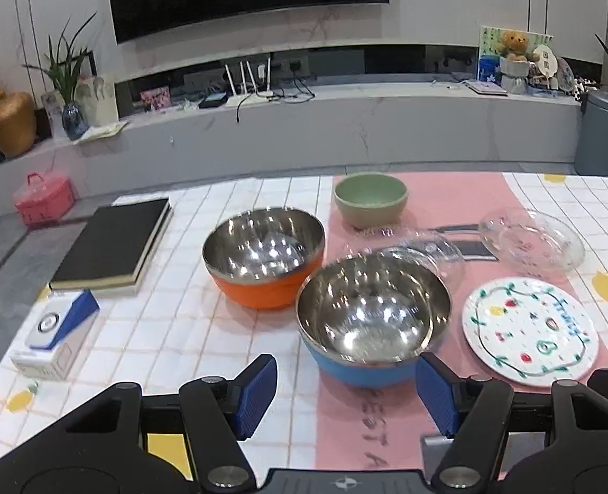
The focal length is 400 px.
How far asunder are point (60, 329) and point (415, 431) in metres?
0.38

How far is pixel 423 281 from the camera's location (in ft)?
1.08

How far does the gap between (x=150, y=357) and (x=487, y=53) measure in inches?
70.77

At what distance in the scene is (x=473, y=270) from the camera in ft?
1.40

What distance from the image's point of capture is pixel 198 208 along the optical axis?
0.62 metres

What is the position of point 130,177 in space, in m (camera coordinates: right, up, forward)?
(-0.810, 0.325, 1.690)

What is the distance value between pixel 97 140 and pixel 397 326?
172.2 centimetres

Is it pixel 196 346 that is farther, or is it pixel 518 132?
pixel 518 132

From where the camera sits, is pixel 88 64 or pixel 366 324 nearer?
pixel 366 324

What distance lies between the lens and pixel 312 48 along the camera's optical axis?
160.4cm

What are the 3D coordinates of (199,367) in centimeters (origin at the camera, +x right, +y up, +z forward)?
(-10.3, -11.4, 35.9)

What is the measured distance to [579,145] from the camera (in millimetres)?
1422

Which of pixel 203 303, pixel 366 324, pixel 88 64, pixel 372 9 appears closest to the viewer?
pixel 366 324

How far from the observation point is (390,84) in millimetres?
1620

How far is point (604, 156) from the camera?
4.224 feet

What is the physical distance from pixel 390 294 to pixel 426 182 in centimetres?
32.5

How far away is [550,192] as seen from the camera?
0.56 meters

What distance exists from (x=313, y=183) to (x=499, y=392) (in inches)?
22.82

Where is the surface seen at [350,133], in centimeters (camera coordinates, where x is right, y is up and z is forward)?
(18.2, 46.2, 155.7)

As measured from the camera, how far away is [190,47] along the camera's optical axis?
1.59m

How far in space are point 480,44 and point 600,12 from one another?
0.73 m

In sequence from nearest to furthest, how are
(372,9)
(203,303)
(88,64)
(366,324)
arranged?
1. (366,324)
2. (203,303)
3. (372,9)
4. (88,64)
